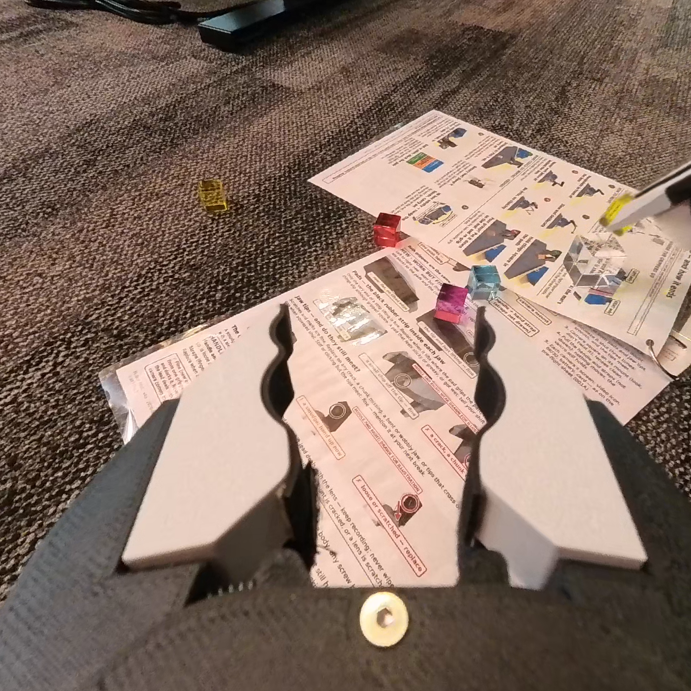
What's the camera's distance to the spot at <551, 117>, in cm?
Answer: ~61.3 centimetres.
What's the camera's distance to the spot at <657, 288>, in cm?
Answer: ~37.8 centimetres.
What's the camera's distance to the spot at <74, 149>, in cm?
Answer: ~56.2 centimetres.
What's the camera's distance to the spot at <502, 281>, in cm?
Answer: ~39.5 centimetres.
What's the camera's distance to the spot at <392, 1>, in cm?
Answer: ~97.5 centimetres.
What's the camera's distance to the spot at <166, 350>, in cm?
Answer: ~35.9 centimetres.
